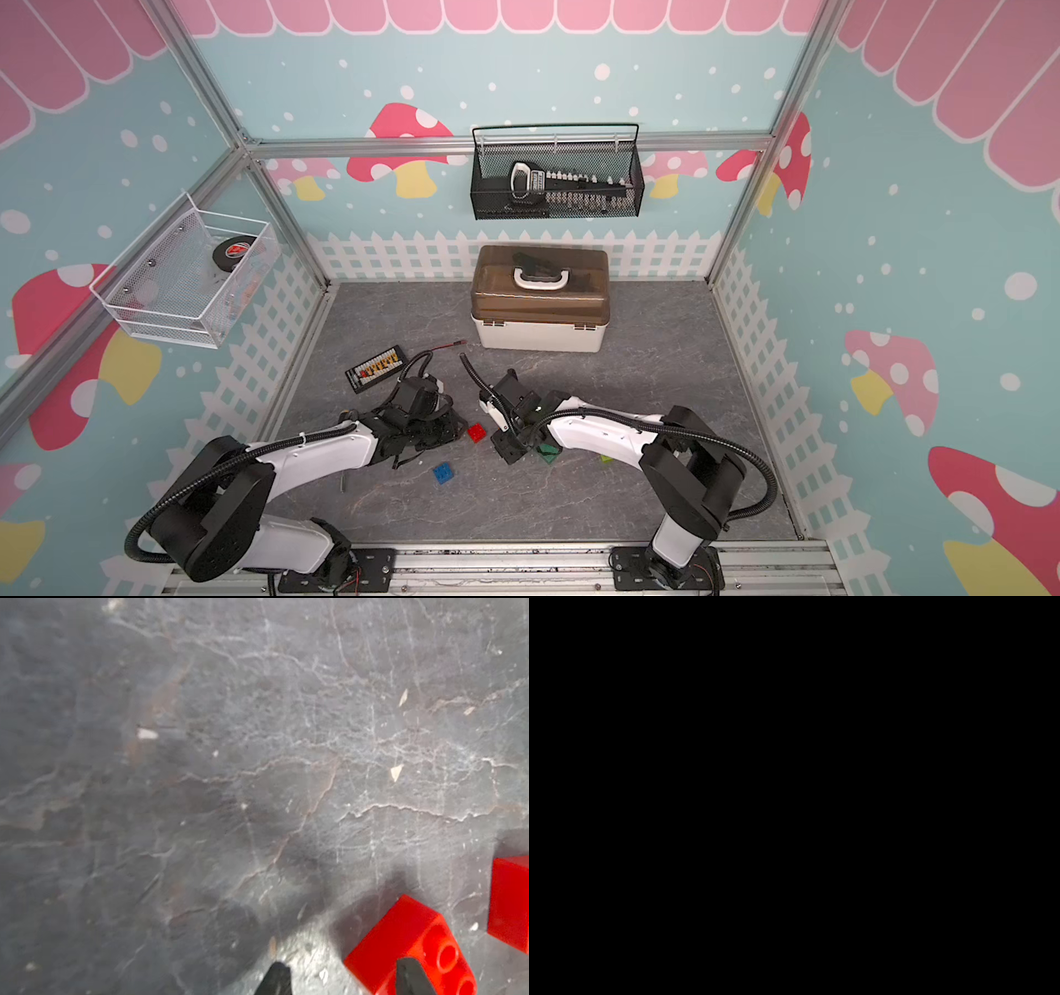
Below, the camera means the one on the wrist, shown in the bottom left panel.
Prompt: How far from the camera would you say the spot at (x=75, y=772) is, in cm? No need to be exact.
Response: 9

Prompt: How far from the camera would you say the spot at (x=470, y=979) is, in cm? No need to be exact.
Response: 11

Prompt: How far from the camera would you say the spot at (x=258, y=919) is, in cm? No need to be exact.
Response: 11

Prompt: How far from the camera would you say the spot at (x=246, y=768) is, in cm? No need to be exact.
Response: 10

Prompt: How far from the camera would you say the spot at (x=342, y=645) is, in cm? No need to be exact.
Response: 11

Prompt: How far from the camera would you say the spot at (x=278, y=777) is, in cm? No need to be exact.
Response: 10

